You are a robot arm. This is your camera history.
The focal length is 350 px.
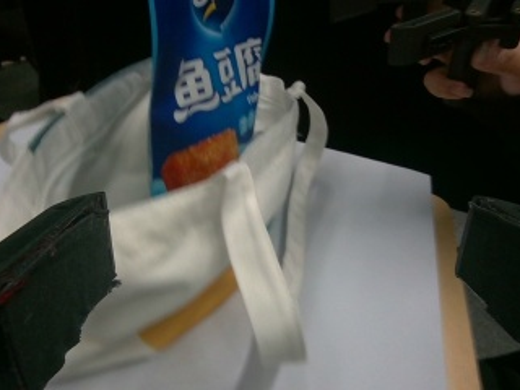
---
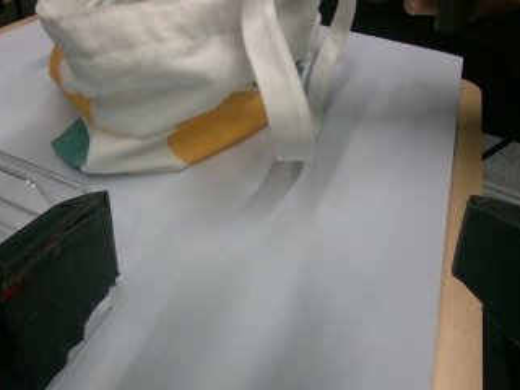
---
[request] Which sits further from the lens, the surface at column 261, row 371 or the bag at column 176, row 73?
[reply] the bag at column 176, row 73
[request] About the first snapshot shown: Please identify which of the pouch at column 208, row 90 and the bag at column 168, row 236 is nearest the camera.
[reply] the bag
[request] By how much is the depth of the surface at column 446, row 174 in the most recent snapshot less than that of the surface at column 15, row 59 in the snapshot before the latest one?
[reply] 181.2 cm
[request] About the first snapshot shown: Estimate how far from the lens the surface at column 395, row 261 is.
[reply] about 33.2 cm
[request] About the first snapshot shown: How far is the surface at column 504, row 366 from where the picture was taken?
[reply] about 34.9 cm
